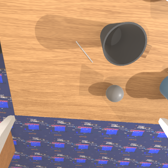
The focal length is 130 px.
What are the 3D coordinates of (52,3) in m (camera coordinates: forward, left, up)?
(0.304, 0.074, 0.188)

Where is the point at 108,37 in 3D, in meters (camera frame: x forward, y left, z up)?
(0.346, -0.062, 0.120)

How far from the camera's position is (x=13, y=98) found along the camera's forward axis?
42.8 centimetres

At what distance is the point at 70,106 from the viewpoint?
1.495 feet

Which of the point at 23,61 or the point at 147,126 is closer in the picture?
the point at 23,61

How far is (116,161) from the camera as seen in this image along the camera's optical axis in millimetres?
1693

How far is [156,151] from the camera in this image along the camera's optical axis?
1613 mm

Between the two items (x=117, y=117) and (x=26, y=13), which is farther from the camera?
(x=117, y=117)

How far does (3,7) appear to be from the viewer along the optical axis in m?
0.301

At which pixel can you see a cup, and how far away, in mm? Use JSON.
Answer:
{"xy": [123, 42], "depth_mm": 329}

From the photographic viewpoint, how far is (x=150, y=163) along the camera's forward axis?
172.6cm

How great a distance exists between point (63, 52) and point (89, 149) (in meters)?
1.474

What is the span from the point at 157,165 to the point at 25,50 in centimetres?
209.8

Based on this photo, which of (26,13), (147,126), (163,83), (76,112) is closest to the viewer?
(26,13)

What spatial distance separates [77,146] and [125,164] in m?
0.709

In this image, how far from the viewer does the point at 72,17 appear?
0.321m

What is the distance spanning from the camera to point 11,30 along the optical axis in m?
0.326

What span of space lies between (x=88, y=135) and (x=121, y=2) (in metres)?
1.347

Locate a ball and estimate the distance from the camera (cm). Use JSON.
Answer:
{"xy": [114, 93], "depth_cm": 38.0}
